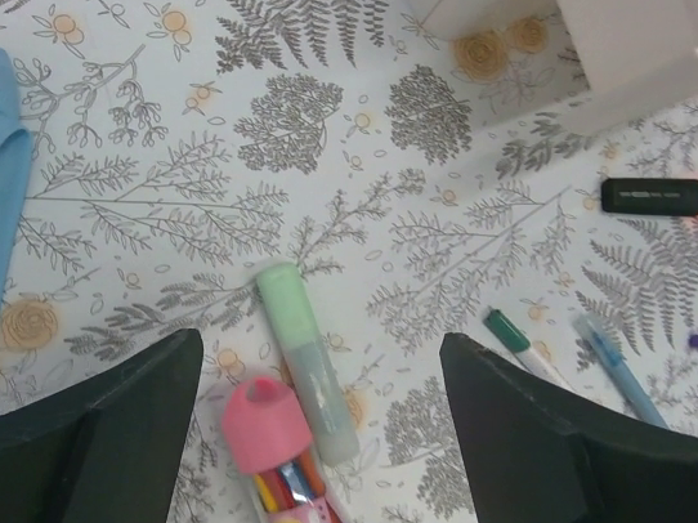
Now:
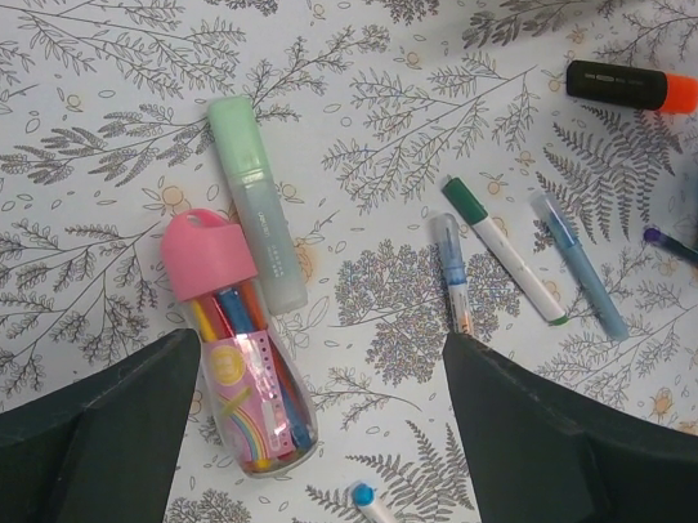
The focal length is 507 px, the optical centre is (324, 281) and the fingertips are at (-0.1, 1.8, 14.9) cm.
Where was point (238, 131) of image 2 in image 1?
[287, 300]
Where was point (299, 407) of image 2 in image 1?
out of view
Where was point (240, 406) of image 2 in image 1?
out of view
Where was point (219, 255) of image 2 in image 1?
[278, 432]
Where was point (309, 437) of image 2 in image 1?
out of view
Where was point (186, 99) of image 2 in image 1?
[235, 264]
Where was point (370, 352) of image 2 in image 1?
[421, 488]
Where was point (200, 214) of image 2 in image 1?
[257, 384]
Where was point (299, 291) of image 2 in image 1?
[351, 442]
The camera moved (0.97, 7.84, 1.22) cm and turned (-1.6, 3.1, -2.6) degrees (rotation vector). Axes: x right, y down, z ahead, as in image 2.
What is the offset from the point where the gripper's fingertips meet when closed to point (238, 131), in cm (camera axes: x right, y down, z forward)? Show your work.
Match in image 1: (287, 300)
Lens distortion: small
Corrected for the turn = (287, 300) rotated by (1.6, -3.1, 2.6) degrees = (259, 284)
Disparity in y = 284 − 131 = 153 px
Pixels from centre = 284 − 281 = 3 px
Depth = (focal length × move down − pixels from centre × move ahead) / disparity = (507 × 7.84 − 3 × 1.22) / 153 = (3974.88 − 3.66) / 153 = 3971.22 / 153 = 26.0 cm
Right of the camera = (x − centre x) × depth / focal length = (238 − 324) × 26.0 / 507 = -4.4 cm
Down from the camera = (y − centre y) × depth / focal length = (131 − 281) × 26.0 / 507 = -7.7 cm
From the fingertips = (right, down, depth) − fingertips = (-4.4, -7.7, 26.0) − (-0.1, 1.8, 14.9) = (-4.3, -9.5, 11.1) cm
Between the fingers? no
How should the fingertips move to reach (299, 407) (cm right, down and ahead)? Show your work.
Match in image 1: out of view, so can't triangulate
Depth by eye ≈ 25.0 cm
Right of the camera = (x − centre x) × depth / focal length = (299 − 324) × 25.0 / 507 = -1.2 cm
Down from the camera = (y − centre y) × depth / focal length = (407 − 281) × 25.0 / 507 = 6.2 cm
From the fingertips = (right, down, depth) − fingertips = (-1.2, 6.2, 25.0) − (-0.1, 1.8, 14.9) = (-1.1, 4.4, 10.1) cm
Between the fingers? no
